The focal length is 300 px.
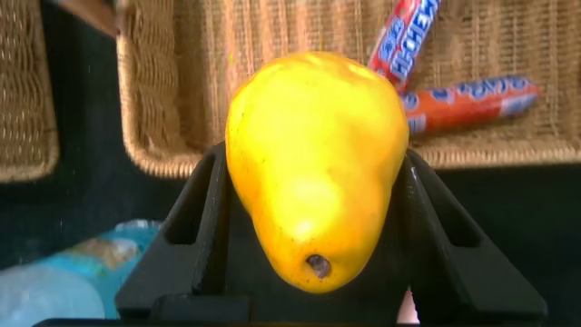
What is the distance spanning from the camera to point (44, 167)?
0.25m

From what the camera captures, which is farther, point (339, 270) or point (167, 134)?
point (167, 134)

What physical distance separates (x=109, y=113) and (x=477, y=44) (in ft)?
0.99

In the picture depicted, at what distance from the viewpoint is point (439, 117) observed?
0.20m

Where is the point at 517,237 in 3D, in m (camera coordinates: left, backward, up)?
(-0.178, -0.227, -0.055)

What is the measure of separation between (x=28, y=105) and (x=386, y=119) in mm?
277

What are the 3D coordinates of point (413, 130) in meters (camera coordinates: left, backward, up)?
(-0.084, -0.199, 0.024)

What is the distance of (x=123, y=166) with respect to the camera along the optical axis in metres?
0.25

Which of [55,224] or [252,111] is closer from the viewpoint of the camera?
[252,111]

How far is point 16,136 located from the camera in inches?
8.76

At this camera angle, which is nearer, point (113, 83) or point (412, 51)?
point (412, 51)

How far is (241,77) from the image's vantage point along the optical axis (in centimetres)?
23.6

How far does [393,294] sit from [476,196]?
0.10 meters

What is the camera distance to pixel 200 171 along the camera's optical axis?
0.366 ft

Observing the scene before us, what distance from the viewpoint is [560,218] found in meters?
0.22

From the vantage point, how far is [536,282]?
228 mm

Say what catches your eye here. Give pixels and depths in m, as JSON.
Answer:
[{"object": "yellow pear", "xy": [312, 163], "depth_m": 0.078}]

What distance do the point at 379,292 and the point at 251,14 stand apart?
245mm
